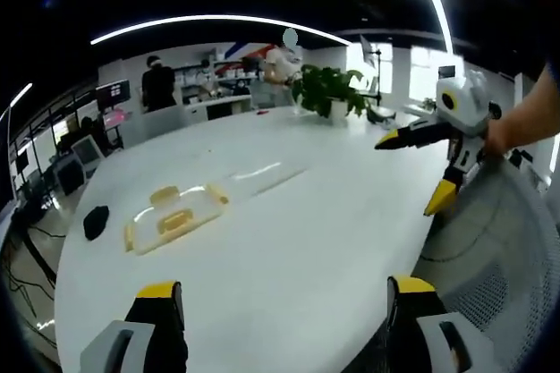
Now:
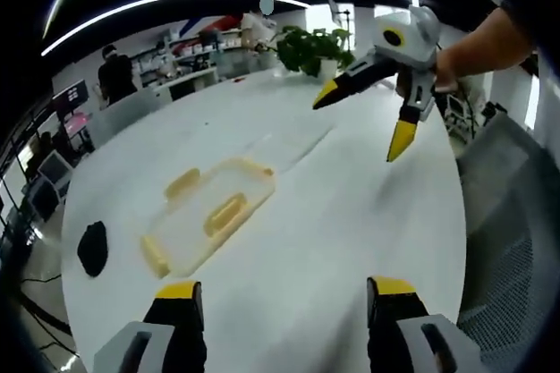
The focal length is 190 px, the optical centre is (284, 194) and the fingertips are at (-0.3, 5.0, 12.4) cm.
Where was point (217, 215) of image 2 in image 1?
[168, 219]
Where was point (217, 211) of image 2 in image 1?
[169, 217]
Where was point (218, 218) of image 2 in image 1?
[168, 222]
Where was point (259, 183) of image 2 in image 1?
[213, 206]
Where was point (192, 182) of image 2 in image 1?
[169, 195]
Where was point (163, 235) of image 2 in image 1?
[137, 225]
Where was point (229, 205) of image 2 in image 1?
[177, 215]
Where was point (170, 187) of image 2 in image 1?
[153, 195]
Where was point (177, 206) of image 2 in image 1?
[154, 209]
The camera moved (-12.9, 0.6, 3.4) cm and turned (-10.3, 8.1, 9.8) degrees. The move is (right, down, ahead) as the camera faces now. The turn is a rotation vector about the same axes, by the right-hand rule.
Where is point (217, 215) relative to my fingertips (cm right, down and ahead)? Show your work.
Same point in image 1: (168, 219)
Lens distortion: too large to triangulate
Estimated depth ≈ 18.2 cm
Right of the camera ≈ -6.7 cm
Down from the camera ≈ 2.1 cm
Offset = (right, down, depth) - fingertips = (-6.7, 2.1, 18.2) - (-0.3, 5.0, 12.4) = (-6.4, -2.9, 5.8) cm
Would the fingertips close on that exact spot? no
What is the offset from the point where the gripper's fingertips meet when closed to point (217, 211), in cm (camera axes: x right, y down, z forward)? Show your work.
Same point in image 1: (169, 217)
Lens distortion: too large to triangulate
Estimated depth ≈ 18.2 cm
Right of the camera ≈ -6.7 cm
Down from the camera ≈ 1.7 cm
Offset = (right, down, depth) - fingertips = (-6.7, 1.7, 18.2) - (-0.3, 5.0, 12.4) = (-6.4, -3.3, 5.8) cm
Would the fingertips close on that exact spot? no
